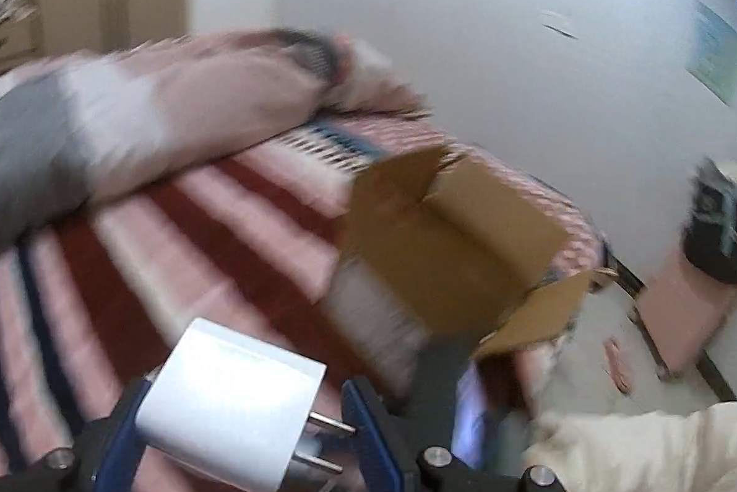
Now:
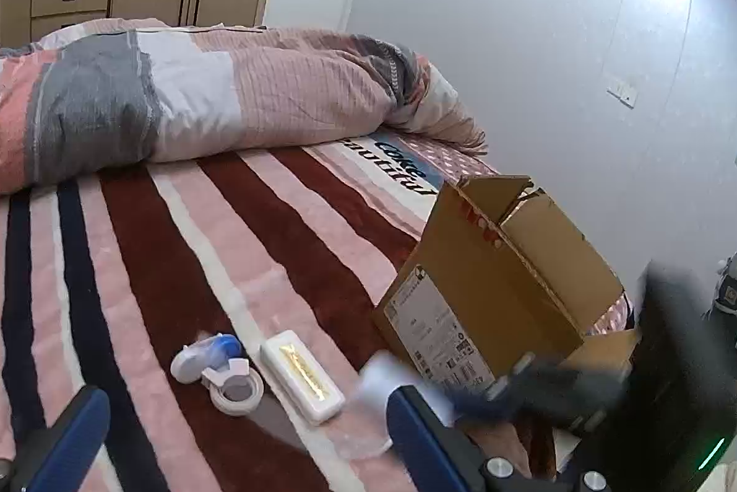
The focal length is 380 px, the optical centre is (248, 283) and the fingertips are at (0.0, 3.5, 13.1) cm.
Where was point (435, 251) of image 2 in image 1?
[365, 235]
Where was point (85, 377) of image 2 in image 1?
[68, 420]
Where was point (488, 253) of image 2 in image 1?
[417, 226]
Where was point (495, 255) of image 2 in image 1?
[424, 227]
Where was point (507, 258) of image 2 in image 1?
[436, 227]
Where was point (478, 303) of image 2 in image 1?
[416, 277]
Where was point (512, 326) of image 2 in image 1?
[454, 292]
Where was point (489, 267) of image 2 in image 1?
[420, 239]
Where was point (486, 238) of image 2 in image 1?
[409, 214]
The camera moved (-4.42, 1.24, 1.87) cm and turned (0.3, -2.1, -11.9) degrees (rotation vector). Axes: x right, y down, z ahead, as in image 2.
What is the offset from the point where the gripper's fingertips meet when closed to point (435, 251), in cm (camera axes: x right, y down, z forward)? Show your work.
Match in image 1: (365, 235)
Lens distortion: too large to triangulate
Estimated depth ≈ 27.2 cm
Right of the camera ≈ 14.6 cm
Down from the camera ≈ -2.5 cm
From the fingertips = (right, down, depth) − fingertips = (14.6, -2.5, 27.2) − (0.0, 3.5, 13.1) = (14.6, -6.0, 14.1) cm
If I closed now, would that point be between the fingertips? no
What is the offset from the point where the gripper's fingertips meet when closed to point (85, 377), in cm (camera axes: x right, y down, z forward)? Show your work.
Match in image 1: (68, 420)
Lens distortion: too large to triangulate
Estimated depth ≈ 28.4 cm
Right of the camera ≈ -13.4 cm
Down from the camera ≈ 7.7 cm
From the fingertips = (right, down, depth) − fingertips = (-13.4, 7.7, 28.4) − (0.0, 3.5, 13.1) = (-13.4, 4.2, 15.3) cm
If I closed now, would that point be between the fingertips? no
